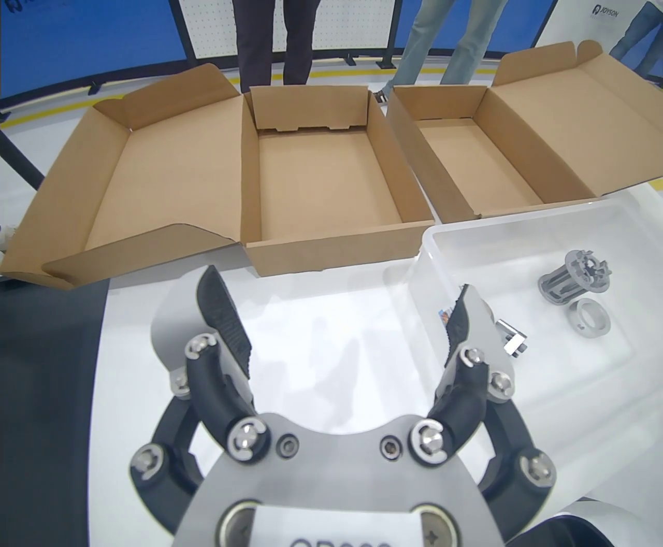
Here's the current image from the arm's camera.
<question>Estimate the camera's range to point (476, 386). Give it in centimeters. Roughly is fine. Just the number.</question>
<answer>7</answer>
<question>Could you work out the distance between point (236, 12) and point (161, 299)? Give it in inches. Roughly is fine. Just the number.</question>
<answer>48</answer>
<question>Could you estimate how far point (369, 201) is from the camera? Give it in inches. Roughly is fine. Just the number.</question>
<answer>15</answer>
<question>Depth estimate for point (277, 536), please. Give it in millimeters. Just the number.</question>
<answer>46</answer>
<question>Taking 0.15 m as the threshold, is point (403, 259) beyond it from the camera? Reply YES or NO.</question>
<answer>YES.</answer>
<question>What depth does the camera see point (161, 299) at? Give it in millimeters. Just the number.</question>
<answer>297</answer>
